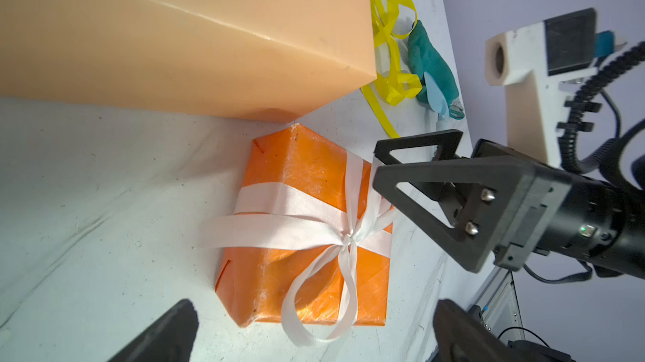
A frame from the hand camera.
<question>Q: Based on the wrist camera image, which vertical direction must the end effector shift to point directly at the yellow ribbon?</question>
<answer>Up.</answer>
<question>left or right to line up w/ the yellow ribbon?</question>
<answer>Right.</answer>
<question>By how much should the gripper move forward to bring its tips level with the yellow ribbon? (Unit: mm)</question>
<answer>Approximately 349 millimeters.</answer>
